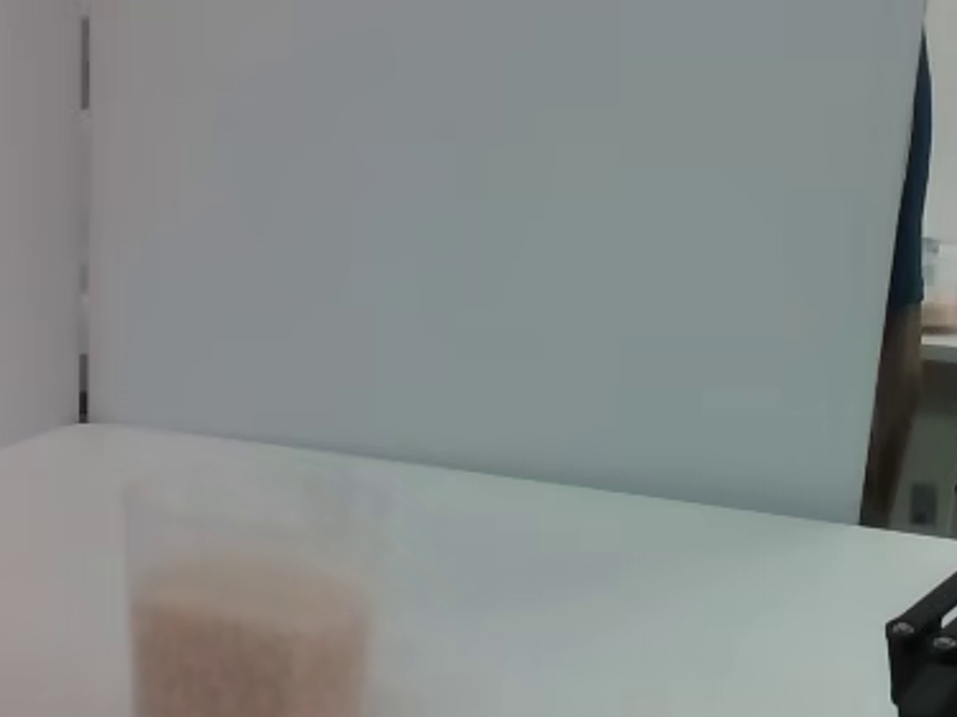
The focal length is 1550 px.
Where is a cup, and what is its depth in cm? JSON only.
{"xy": [271, 621], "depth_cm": 40.8}
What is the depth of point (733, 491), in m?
0.739
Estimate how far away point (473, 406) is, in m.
0.758
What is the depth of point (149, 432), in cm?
78.4
